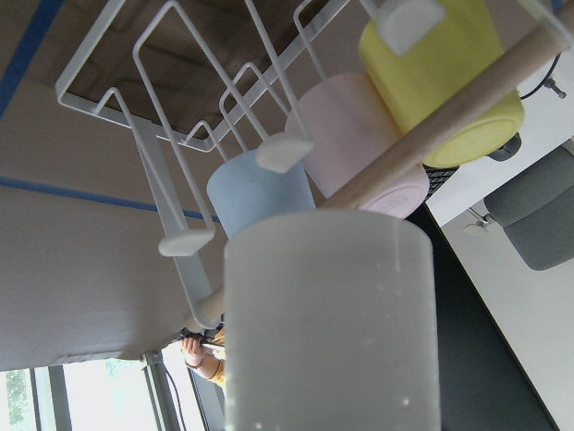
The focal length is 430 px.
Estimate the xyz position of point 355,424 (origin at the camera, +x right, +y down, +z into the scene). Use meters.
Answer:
(0.015, 0.046, 0.094)

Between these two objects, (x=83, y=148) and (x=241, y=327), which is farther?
(x=83, y=148)

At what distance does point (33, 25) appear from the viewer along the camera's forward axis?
0.248 meters

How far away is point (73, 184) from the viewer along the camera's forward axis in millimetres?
366

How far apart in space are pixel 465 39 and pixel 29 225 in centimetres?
37.7

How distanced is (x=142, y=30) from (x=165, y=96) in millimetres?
58

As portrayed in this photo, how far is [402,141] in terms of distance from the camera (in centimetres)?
18.5

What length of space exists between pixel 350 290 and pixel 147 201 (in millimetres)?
359

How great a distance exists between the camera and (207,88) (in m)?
0.335

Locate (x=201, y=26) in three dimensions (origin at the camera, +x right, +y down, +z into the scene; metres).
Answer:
(-0.058, -0.128, 0.289)

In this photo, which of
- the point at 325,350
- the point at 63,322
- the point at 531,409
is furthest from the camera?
the point at 63,322

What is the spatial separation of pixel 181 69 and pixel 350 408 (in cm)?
27.9

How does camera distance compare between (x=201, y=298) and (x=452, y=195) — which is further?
(x=452, y=195)

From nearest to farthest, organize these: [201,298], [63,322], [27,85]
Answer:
[201,298] → [27,85] → [63,322]

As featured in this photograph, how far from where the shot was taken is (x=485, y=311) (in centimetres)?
52.7

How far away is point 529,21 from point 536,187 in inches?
66.47

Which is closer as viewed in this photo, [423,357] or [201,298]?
[423,357]

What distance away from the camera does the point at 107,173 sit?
370 mm

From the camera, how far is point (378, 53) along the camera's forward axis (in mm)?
237

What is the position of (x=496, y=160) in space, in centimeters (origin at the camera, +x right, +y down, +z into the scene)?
(42.7, -11.2, 86.7)

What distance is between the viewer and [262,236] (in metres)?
0.109

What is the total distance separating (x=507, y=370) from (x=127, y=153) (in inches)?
18.90

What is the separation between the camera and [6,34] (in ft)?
0.809
